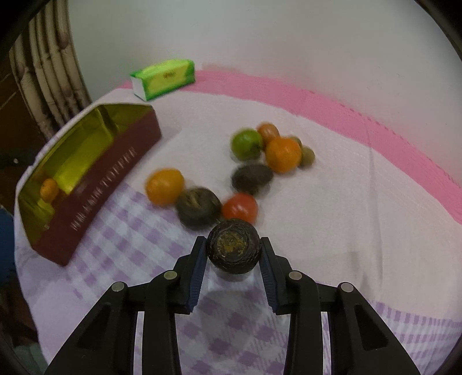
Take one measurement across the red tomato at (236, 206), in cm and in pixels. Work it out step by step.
True span ≈ 2.9 cm
Opposite edges: (223, 203), (257, 211)
Span in pixels = sqrt((257 - 223)^2 + (211 - 203)^2) = 35 px
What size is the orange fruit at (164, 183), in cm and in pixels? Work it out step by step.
True span ≈ 3.6 cm
Opposite edges: (161, 169), (170, 206)
Span in pixels = sqrt((170 - 161)^2 + (206 - 169)^2) = 38 px
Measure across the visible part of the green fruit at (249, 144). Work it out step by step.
True span ≈ 3.7 cm
Opposite edges: (230, 147), (263, 142)
Span in pixels = sqrt((263 - 230)^2 + (147 - 142)^2) = 33 px
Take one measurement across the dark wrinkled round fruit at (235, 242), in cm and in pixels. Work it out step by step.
True span ≈ 3.4 cm
Opposite edges: (222, 270), (246, 222)
Span in pixels = sqrt((246 - 222)^2 + (270 - 222)^2) = 54 px
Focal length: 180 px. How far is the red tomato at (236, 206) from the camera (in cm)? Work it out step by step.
Depth = focal length * true span / span in pixels = 180 * 2.9 / 35 = 14.9 cm
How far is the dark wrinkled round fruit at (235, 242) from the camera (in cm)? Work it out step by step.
Depth = focal length * true span / span in pixels = 180 * 3.4 / 54 = 11.3 cm
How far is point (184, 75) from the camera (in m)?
0.327
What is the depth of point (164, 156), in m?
0.208
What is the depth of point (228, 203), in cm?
14.5
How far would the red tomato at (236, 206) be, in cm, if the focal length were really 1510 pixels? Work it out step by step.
Depth = focal length * true span / span in pixels = 1510 * 2.9 / 35 = 125.1 cm
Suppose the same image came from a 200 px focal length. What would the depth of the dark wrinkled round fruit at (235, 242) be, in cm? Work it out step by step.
Depth = focal length * true span / span in pixels = 200 * 3.4 / 54 = 12.6 cm
